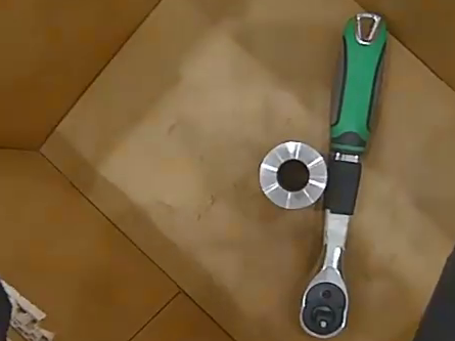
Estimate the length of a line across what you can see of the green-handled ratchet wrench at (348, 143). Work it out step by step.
True size: about 20.6 cm
Edge pixels: (320, 338), (367, 13)
Size in the image = sqrt((367 - 320)^2 + (338 - 13)^2) = 328 px
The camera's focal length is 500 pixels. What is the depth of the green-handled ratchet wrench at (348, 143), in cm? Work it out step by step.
Depth = focal length * true size / size in the image = 500 * 20.6 / 328 = 31.4 cm
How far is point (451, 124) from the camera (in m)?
0.313
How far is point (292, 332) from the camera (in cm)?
33.4
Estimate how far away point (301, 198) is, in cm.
28.4
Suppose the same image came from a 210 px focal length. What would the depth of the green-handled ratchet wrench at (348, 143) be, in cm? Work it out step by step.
Depth = focal length * true size / size in the image = 210 * 20.6 / 328 = 13.2 cm
